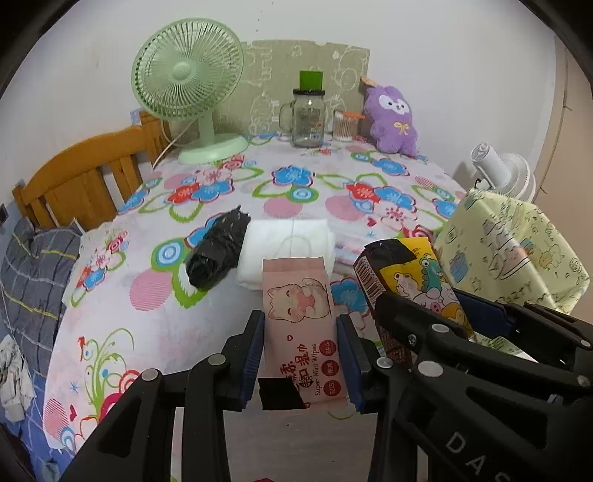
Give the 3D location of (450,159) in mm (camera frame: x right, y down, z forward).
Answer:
(567, -374, 660)

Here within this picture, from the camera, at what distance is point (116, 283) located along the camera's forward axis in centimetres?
20.5

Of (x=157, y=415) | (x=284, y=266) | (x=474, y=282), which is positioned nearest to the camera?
(x=157, y=415)

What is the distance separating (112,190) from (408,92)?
3.305 ft

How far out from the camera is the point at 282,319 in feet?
0.385

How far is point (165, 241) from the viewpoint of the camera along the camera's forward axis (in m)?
0.254

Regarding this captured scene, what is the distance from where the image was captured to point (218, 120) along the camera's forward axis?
513 mm

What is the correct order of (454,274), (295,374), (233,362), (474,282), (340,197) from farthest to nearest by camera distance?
(340,197) > (454,274) > (474,282) > (295,374) > (233,362)

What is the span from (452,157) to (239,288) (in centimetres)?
87.5

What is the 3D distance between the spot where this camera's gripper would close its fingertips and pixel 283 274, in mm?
28

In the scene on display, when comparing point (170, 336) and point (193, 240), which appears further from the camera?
point (193, 240)

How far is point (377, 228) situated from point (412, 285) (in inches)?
7.19

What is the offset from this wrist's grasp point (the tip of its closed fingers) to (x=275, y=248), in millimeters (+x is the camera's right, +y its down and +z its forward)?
(-20, -44, 73)

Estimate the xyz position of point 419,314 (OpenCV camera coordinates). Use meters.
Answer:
(0.051, 0.023, 0.084)

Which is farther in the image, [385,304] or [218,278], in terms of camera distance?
[218,278]

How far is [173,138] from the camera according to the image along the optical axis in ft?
1.699

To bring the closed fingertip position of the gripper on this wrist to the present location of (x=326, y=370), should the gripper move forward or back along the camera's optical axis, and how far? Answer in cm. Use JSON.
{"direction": "back", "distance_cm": 2.8}

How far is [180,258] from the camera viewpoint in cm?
23.5

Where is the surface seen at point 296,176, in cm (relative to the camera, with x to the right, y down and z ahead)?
(-0.5, -14.0, 37.0)

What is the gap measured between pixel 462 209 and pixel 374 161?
305 millimetres

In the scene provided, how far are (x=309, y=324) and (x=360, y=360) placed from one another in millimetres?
42

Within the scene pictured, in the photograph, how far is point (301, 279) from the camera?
5.27 inches

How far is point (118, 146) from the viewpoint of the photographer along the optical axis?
1.473 ft

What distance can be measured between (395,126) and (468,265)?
434 mm

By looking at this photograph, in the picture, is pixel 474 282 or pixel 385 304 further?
pixel 474 282

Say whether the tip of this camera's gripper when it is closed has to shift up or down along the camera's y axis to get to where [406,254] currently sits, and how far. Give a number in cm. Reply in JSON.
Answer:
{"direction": "up", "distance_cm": 3.8}

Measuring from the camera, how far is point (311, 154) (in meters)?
0.450
